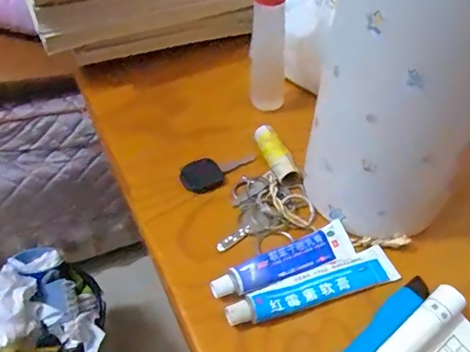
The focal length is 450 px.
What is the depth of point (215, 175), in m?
0.365
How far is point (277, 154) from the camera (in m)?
0.354
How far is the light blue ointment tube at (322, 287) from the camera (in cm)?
29.6
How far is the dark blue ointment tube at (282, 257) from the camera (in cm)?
30.7
